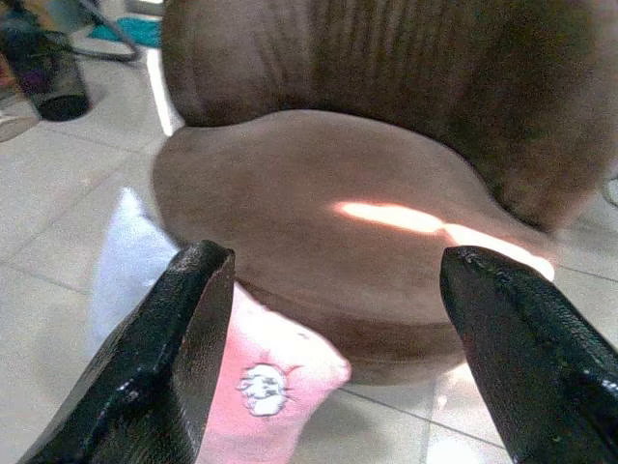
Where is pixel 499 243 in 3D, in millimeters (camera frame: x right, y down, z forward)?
(306, 23, 627)

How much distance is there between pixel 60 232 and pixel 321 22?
2.984ft

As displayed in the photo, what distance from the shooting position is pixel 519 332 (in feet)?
0.226

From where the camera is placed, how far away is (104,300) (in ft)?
2.165

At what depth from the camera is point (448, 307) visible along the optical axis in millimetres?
105

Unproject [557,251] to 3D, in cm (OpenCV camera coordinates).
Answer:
(42.6, 4.0, 66.9)

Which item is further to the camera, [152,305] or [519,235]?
[519,235]

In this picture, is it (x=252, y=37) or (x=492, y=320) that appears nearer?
(x=492, y=320)

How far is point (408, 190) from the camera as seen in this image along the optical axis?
0.682 meters

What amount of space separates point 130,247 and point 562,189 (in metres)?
0.697

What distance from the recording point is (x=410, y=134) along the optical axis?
85.9 centimetres

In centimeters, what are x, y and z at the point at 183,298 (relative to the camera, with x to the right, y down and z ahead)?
(-2.2, 1.2, 7.0)

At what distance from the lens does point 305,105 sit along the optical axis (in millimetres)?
922

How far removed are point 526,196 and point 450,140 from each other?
0.231m

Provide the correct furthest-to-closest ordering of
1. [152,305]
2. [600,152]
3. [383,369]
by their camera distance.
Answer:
[383,369] > [600,152] > [152,305]

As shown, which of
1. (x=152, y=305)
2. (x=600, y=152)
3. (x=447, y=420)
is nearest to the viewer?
(x=152, y=305)

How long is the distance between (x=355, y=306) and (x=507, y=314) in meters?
0.501

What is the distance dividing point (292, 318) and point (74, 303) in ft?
2.132

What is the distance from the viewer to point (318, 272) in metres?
0.573

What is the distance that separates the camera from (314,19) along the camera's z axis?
0.818 m

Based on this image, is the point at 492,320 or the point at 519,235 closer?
the point at 492,320

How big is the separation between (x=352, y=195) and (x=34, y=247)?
3.063ft

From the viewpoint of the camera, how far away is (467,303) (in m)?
0.091
